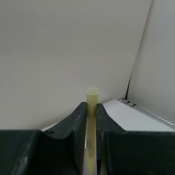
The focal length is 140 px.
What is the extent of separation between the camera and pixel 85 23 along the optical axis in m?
0.358

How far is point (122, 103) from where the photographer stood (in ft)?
1.862

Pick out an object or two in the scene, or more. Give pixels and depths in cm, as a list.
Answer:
- yellow-green pen (91,103): 14.5 cm

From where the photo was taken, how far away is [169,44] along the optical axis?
0.504 meters

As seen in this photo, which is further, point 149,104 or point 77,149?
point 149,104

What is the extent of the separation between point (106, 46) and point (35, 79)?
0.788ft

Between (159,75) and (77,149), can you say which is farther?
(159,75)

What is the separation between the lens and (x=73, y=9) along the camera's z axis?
0.323m

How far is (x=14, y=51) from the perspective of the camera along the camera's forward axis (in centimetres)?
27.4

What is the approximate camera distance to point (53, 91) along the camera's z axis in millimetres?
373

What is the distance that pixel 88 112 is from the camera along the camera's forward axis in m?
0.147

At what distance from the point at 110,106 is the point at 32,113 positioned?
0.288 metres

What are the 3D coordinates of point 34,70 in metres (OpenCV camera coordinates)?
(-0.114, -0.037, 0.318)

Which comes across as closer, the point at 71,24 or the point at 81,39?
the point at 71,24

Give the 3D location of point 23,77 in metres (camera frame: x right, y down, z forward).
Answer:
(-0.134, -0.021, 0.306)

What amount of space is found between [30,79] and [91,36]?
0.634 ft

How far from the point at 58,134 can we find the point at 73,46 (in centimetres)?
31.9

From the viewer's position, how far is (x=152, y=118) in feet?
1.603
